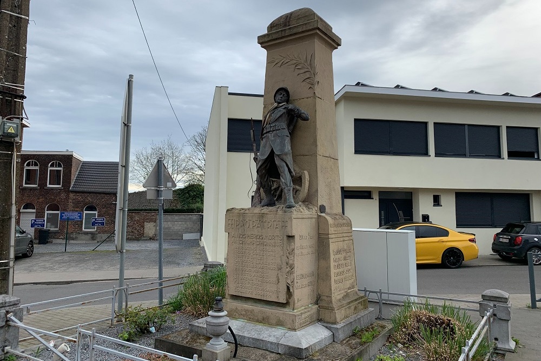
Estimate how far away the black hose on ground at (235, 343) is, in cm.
416.0
